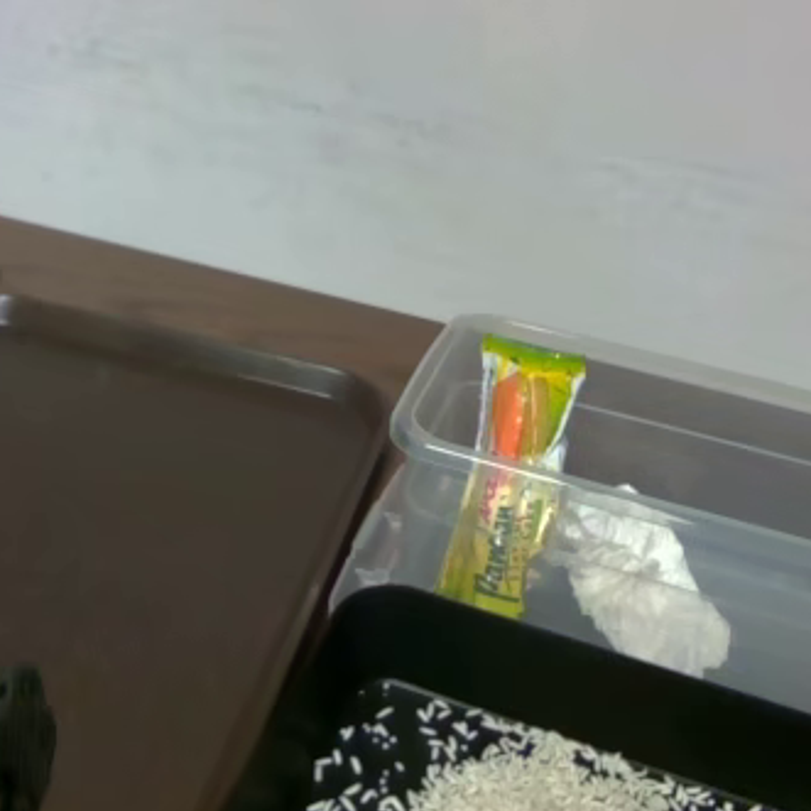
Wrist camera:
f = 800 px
How far laterally do the gripper fingers have to travel to be aligned with the snack wrapper @ (535, 376)?
That's 1.8 inches to the right.
Along the gripper's forward direction, how far do the fingertips have left to the white tissue @ (638, 591)?
Still 7.9 inches.
how much do we shift the wrist sideways to center the fingers on the white tissue @ (638, 591)
Maybe 3.4 inches to the right.
Guess how far the snack wrapper @ (535, 376) is from the lens.
13.8 inches, roughly.
